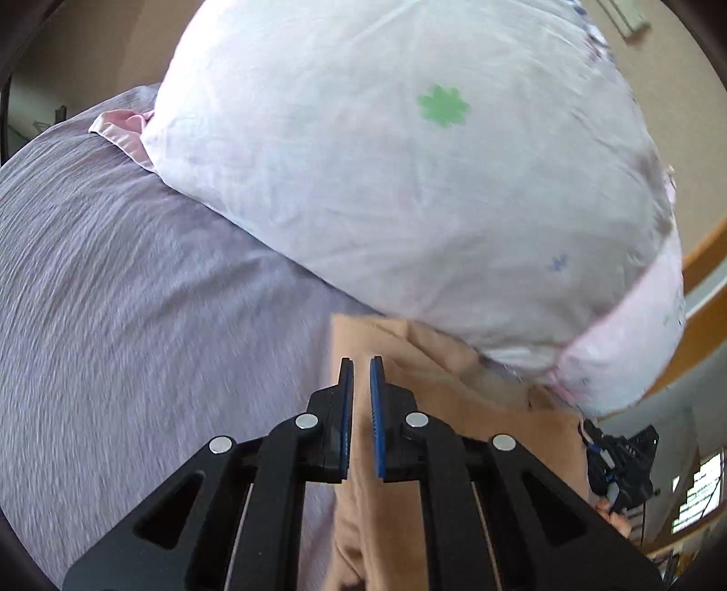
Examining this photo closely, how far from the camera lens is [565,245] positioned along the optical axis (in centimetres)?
15.4

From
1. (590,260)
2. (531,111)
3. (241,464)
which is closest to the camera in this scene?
(241,464)

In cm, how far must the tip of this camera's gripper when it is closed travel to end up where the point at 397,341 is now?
5.1

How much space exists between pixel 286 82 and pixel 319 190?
60 mm

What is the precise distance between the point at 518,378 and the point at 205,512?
0.366 m

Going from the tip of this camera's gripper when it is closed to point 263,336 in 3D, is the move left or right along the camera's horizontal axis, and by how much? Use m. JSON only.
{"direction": "left", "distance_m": 0.056}

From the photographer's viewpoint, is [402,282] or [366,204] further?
[402,282]

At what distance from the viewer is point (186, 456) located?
9.4 centimetres

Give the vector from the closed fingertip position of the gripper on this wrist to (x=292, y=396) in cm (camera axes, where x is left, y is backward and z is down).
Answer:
(3.8, -1.4, 2.0)

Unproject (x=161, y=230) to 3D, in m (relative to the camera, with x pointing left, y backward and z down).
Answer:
(0.120, -0.134, -0.039)

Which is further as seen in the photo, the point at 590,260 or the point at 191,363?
the point at 590,260

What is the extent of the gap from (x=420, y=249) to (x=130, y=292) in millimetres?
160

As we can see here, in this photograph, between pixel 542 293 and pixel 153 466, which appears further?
pixel 542 293

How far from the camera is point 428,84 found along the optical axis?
0.338 feet

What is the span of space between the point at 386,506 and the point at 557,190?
0.651 ft

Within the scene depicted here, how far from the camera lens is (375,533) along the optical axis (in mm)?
101

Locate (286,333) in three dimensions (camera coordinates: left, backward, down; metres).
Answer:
(0.045, -0.162, 0.022)

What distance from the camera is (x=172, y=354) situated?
0.366ft

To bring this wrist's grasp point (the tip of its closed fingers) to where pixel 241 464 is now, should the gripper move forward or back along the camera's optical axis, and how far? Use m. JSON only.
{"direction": "back", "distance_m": 0.068}

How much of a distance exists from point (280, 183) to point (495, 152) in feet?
0.371

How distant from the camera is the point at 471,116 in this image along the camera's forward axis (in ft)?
0.362

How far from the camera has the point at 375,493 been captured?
114mm

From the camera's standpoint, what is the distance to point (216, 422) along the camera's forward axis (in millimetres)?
113

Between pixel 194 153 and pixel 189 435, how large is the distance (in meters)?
0.153

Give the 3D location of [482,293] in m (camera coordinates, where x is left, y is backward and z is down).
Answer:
(-0.082, -0.179, -0.002)

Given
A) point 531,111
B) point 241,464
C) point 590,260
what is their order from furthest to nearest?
point 590,260 > point 531,111 > point 241,464

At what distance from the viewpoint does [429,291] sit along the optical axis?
0.177 meters
